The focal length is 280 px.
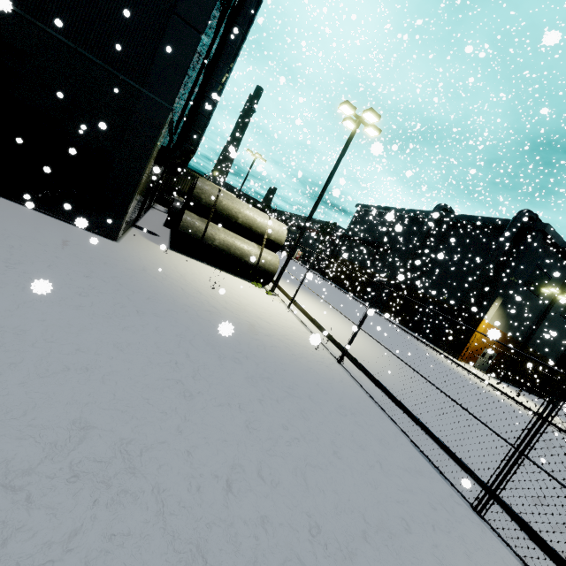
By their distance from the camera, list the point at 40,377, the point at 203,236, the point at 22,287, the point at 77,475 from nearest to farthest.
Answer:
the point at 77,475
the point at 40,377
the point at 22,287
the point at 203,236

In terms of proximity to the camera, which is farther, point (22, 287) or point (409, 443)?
point (409, 443)

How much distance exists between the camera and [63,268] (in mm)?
6391

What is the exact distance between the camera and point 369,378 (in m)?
9.87

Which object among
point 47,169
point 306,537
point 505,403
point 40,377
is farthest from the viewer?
point 505,403

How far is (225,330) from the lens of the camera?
1998mm

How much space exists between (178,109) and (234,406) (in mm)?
15155

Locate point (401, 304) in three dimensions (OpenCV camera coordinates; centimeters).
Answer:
(1593, 292, 3819)

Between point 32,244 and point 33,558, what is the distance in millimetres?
6978

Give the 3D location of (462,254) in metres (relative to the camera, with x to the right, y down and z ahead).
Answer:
(21.54, -3.46, 34.03)

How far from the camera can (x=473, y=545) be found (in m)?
4.39

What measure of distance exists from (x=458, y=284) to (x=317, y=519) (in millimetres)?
35858

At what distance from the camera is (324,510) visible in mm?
3625

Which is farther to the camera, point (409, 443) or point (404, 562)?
point (409, 443)

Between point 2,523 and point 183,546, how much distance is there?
4.57ft

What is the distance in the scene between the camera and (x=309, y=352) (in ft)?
30.4

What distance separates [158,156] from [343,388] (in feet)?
43.5

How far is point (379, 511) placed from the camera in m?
4.09

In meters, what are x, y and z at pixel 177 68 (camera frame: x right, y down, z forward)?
(-3.50, -7.10, 9.38)

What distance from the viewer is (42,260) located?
20.6 feet

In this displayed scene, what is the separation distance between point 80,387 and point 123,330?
177 centimetres

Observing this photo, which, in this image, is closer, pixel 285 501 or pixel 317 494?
pixel 285 501

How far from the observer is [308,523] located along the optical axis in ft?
10.9
